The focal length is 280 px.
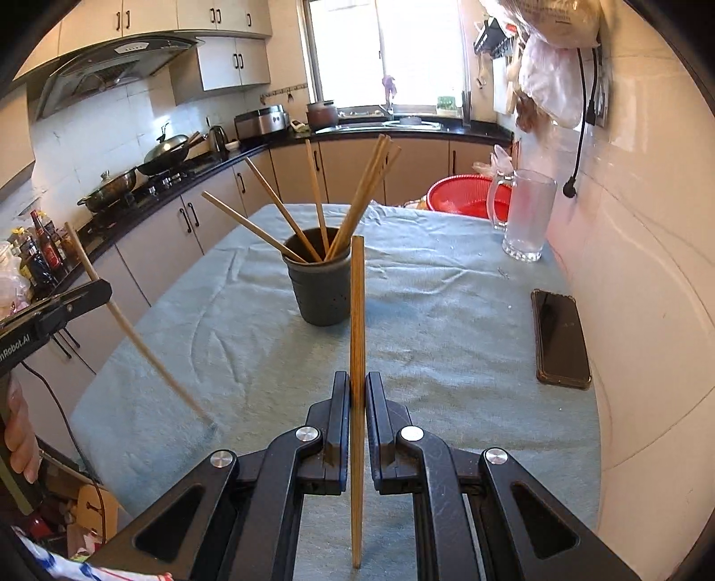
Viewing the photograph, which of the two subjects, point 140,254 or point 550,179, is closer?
point 550,179

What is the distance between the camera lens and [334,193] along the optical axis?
1.58 meters

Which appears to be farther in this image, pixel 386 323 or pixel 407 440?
pixel 386 323

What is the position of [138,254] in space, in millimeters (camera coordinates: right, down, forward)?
(-854, -217, 831)

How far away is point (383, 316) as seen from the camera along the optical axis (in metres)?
0.35

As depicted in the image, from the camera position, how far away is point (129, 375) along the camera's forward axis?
30.1 centimetres

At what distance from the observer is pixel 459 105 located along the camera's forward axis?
4.487 ft

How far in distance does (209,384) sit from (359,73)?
215.6 cm

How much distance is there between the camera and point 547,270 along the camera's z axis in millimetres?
389

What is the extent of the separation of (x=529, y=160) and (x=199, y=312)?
118.8 centimetres

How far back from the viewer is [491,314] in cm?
33.3

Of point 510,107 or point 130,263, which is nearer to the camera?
point 510,107

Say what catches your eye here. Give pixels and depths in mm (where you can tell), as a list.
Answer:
- glass pitcher (527, 215)
- red basket (464, 195): 863 mm
- black phone (560, 338): 277 mm

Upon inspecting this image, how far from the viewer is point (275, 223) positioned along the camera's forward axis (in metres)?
0.59

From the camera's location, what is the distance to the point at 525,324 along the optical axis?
313 mm

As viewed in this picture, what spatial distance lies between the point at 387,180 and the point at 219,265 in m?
1.22

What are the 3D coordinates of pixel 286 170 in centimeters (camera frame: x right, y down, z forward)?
(-41.9, -87.6, 155.0)

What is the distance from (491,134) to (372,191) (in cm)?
136.9
